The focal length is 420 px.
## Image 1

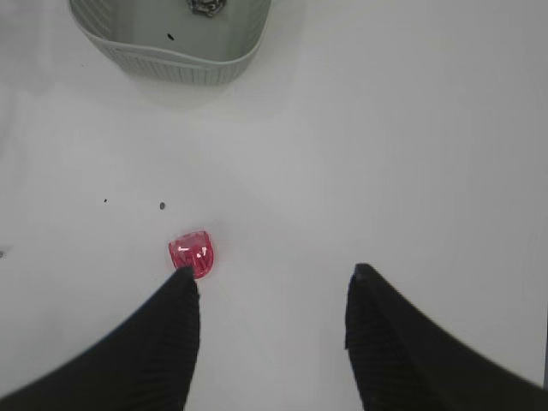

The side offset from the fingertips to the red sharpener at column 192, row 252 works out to 67 millimeters left.
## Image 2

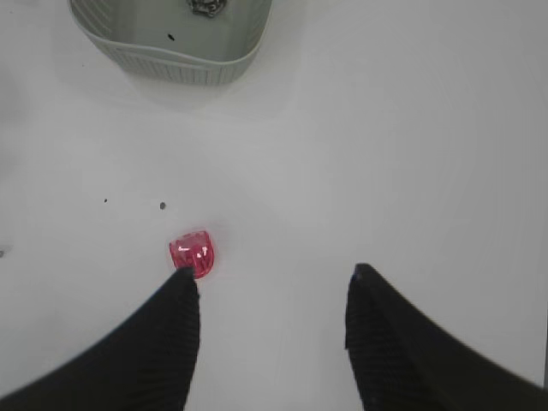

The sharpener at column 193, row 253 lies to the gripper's left.
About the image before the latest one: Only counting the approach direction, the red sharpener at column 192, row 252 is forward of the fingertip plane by 220 millimeters.
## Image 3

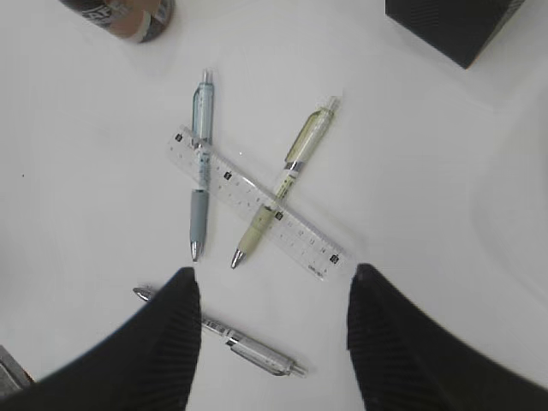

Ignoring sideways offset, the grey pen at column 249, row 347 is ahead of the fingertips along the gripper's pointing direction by 142 millimeters.
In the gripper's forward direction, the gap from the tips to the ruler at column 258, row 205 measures 189 millimeters.
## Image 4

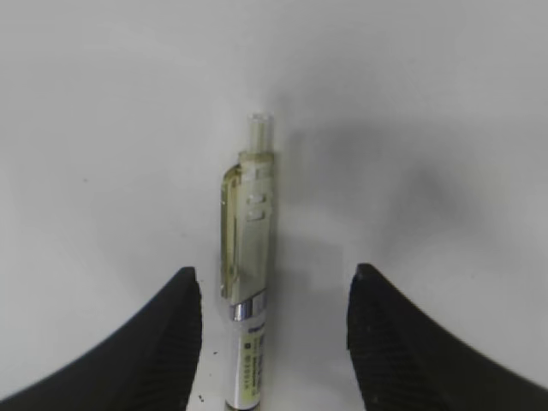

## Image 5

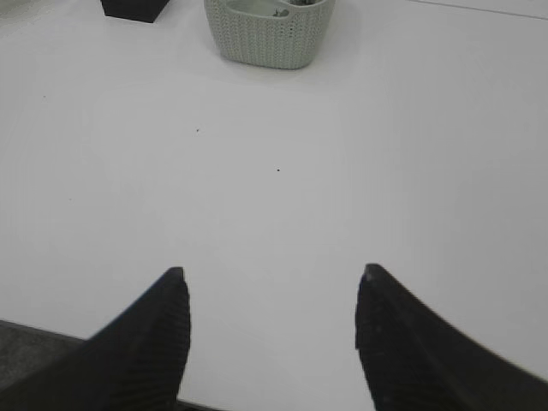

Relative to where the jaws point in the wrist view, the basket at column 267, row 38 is 31 millimeters up.
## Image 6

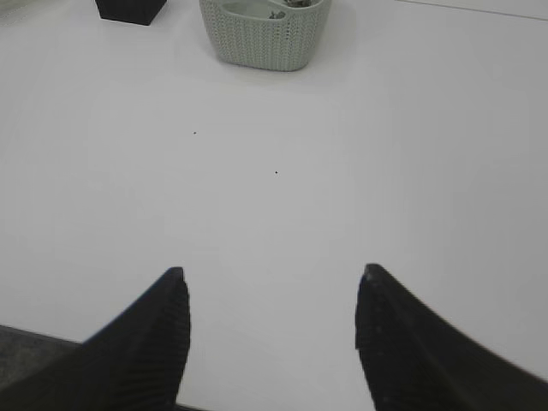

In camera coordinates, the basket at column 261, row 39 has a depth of 480 millimeters.
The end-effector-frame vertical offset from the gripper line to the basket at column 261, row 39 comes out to 30 millimeters up.
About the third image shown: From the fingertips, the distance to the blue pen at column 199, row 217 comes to 217 millimeters.
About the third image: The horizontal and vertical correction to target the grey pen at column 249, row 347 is 14 millimeters left and 167 millimeters down.
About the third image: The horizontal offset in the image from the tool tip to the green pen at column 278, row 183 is 9 millimeters right.
